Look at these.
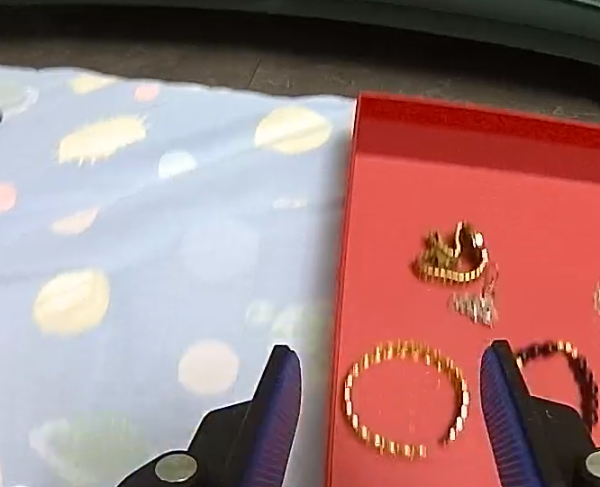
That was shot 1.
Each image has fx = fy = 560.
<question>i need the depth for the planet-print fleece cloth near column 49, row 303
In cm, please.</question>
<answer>28.3 centimetres</answer>
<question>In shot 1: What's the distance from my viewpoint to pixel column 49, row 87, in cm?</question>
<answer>40.1 centimetres</answer>
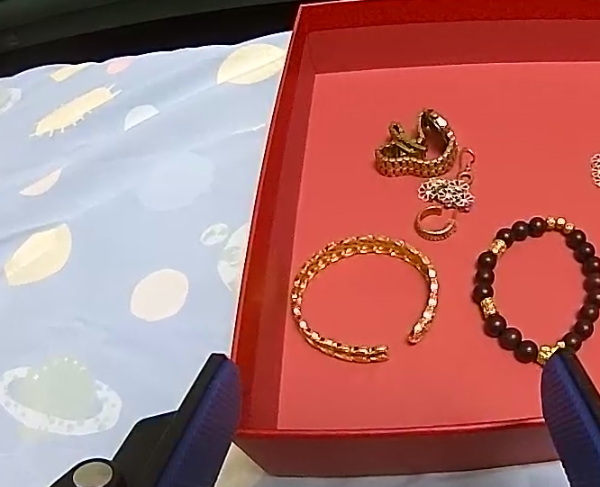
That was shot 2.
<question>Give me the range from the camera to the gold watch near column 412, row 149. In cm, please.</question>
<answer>26.2 centimetres</answer>
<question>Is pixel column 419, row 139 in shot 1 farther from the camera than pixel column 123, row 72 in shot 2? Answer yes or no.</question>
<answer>No</answer>
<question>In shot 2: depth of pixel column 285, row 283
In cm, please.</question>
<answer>23.0 centimetres</answer>
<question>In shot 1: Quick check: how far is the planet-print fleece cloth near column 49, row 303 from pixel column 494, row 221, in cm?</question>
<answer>26.1 centimetres</answer>
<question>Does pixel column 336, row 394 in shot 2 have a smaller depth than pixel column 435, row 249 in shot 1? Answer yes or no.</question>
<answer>Yes</answer>
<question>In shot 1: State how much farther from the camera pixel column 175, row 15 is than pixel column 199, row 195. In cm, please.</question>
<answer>86.1 centimetres</answer>
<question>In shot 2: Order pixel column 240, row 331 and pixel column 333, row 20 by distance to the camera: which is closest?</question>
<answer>Pixel column 240, row 331</answer>
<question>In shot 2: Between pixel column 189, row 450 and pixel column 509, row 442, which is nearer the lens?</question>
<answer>Pixel column 189, row 450</answer>
